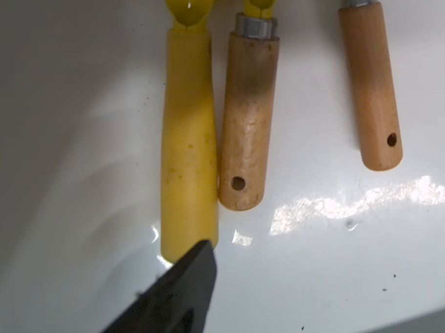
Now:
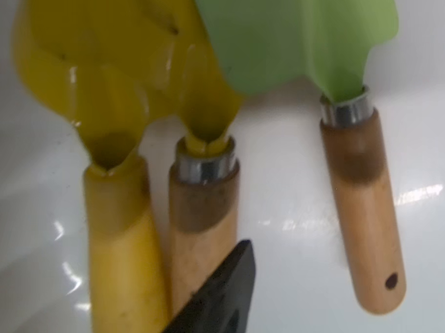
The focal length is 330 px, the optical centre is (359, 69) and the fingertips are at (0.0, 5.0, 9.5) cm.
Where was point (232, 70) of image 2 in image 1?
out of view
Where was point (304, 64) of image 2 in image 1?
out of view
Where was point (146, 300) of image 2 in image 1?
[206, 140]
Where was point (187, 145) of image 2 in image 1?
[245, 12]
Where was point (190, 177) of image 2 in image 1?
[247, 32]
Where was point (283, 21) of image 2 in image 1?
out of view
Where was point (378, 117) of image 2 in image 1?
[381, 6]
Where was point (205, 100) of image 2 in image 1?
out of view
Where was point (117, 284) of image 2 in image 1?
[187, 120]
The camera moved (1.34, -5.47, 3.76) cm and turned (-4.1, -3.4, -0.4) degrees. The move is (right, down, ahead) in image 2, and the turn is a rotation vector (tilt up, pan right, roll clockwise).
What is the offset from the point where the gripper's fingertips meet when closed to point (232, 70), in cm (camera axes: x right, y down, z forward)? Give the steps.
Match in image 1: out of view, so can't triangulate
Estimated depth ≈ 9.7 cm
Right of the camera = (x - centre x) * depth / focal length = (232 - 359) * 9.7 / 330 = -3.7 cm
Down from the camera = (y - centre y) * depth / focal length = (70 - 69) * 9.7 / 330 = 0.0 cm
From the fingertips = (right, down, depth) - fingertips = (-3.7, 0.0, 9.7) - (0.0, 5.0, 9.5) = (-3.7, -5.0, 0.2) cm
Would closing now pinch that exact spot? no
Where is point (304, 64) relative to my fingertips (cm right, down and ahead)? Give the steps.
Match in image 1: out of view, so can't triangulate
Estimated depth ≈ 10.5 cm
Right of the camera = (x - centre x) * depth / focal length = (304 - 359) * 10.5 / 330 = -1.8 cm
Down from the camera = (y - centre y) * depth / focal length = (64 - 69) * 10.5 / 330 = -0.2 cm
From the fingertips = (right, down, depth) - fingertips = (-1.8, -0.2, 10.5) - (0.0, 5.0, 9.5) = (-1.8, -5.2, 1.0) cm
Would closing now pinch that exact spot? no
